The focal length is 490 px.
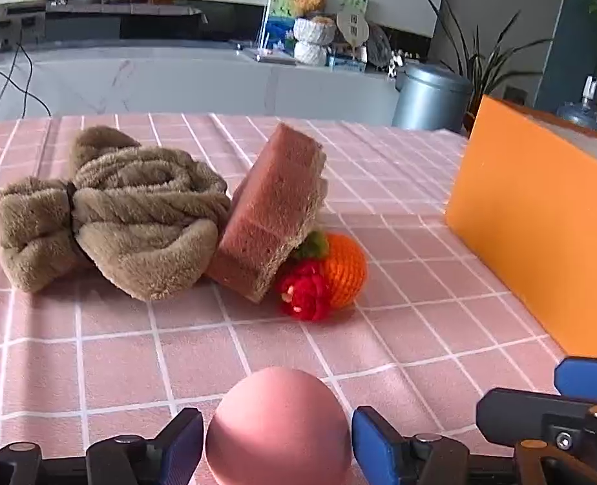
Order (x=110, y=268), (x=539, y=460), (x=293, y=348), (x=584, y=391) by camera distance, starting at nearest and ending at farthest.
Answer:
(x=539, y=460) < (x=584, y=391) < (x=110, y=268) < (x=293, y=348)

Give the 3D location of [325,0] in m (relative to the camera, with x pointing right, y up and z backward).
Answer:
(0.105, 0.892, -1.613)

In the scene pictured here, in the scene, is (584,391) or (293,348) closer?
(584,391)

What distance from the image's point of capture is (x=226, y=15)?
1.591 m

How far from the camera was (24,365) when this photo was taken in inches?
7.43

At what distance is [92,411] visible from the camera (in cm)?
17.8

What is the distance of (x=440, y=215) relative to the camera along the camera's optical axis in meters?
0.415

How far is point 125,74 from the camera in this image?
52.76 inches

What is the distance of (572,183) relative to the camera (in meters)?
0.271

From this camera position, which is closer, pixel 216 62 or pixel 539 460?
pixel 539 460

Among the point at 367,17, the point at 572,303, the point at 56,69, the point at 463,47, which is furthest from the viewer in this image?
the point at 463,47

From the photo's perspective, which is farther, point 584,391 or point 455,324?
point 455,324

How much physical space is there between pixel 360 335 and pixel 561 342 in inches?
5.58

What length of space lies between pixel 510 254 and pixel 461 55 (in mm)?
1925

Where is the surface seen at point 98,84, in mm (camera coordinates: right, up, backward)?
(-597, 498, -1326)

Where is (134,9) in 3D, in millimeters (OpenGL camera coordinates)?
(-547, 823, -1461)

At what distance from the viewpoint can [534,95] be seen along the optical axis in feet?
7.280

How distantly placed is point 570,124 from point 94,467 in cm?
46.4

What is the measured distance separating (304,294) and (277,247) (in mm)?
30

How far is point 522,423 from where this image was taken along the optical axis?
0.130 metres

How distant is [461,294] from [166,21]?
157.2 centimetres

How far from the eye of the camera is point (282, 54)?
1.652 metres

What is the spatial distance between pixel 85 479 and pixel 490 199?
1.107 ft
